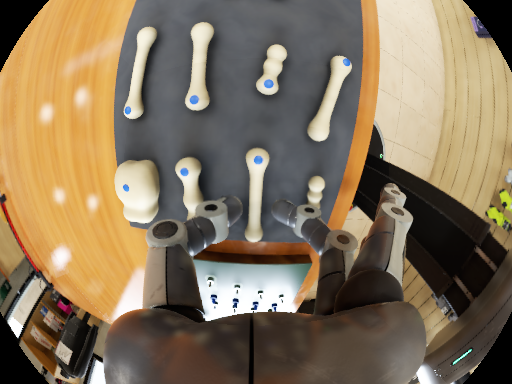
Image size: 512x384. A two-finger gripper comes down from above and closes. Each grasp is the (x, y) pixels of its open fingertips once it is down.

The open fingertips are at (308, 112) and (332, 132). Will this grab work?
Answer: Yes

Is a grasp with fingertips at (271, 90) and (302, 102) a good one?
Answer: No

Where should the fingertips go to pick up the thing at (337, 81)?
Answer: [[312, 90], [341, 106]]

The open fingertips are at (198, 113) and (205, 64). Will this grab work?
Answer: No

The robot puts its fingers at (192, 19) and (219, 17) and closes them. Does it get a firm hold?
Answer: No

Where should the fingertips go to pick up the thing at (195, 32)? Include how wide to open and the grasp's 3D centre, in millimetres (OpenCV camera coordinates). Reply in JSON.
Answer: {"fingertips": [[183, 68], [219, 64]], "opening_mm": 34, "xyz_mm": [-50, -114, 119]}

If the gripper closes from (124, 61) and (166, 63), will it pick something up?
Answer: Yes

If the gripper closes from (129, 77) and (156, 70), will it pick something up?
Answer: Yes

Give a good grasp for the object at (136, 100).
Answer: [[129, 74], [155, 70]]

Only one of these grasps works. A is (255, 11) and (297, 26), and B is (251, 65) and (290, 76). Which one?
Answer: B

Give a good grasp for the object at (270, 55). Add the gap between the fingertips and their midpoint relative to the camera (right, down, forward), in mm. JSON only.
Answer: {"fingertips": [[250, 66], [291, 76]], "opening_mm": 38, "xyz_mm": [14, -108, 125]}

